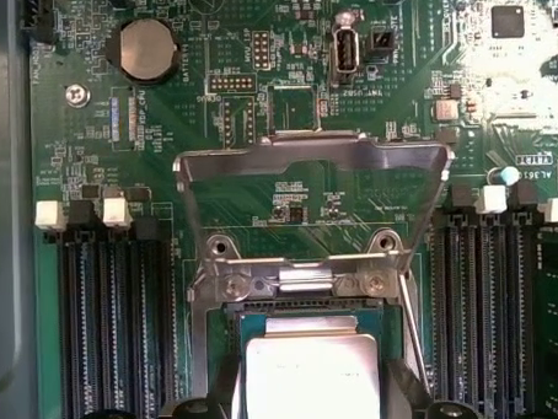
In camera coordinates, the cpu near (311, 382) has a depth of 142 mm.
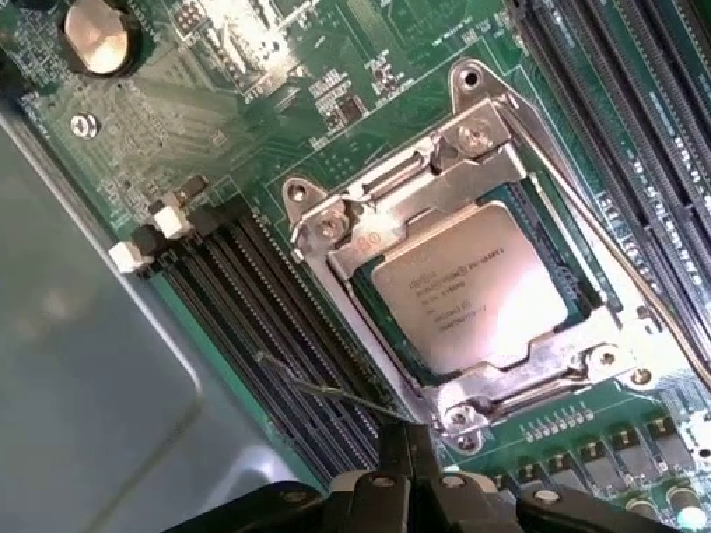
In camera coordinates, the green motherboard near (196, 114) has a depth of 159 mm.
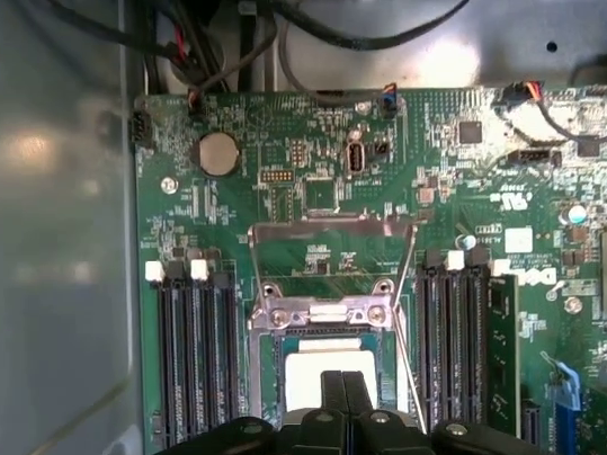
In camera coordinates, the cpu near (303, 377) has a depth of 204 mm.
